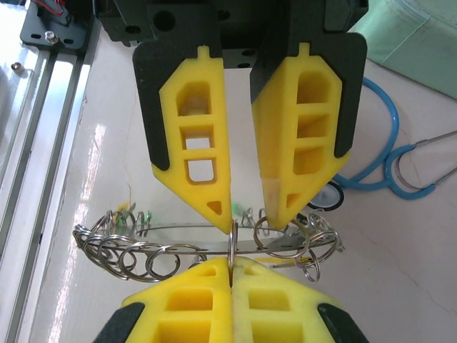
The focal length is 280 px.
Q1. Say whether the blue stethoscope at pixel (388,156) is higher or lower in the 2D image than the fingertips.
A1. Higher

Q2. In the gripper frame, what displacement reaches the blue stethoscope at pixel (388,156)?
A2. 7.9in to the right; 2.8in down; 10.1in forward

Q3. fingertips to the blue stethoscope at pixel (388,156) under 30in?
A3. Yep

